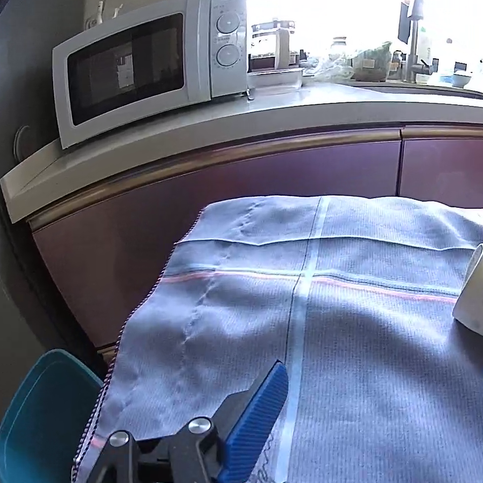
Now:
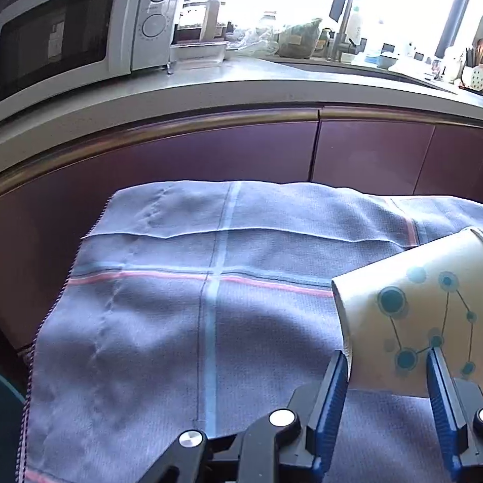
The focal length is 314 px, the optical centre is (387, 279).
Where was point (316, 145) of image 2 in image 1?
[401, 163]
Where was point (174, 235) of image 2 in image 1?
[266, 242]
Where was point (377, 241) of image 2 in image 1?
[463, 249]
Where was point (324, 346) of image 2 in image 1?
[409, 343]
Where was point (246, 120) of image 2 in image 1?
[330, 141]
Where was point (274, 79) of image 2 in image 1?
[353, 102]
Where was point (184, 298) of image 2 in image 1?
[276, 295]
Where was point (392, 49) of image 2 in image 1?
[464, 67]
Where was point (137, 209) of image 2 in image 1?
[230, 219]
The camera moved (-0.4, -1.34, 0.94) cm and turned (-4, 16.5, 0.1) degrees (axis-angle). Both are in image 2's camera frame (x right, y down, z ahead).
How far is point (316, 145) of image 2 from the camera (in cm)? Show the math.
Same point in image 1: (401, 163)
Lens distortion: too large to triangulate
Depth ≈ 53.6 cm
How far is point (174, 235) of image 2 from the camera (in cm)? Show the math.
Same point in image 1: (266, 242)
Lens distortion: too large to triangulate
Depth ≈ 20.0 cm
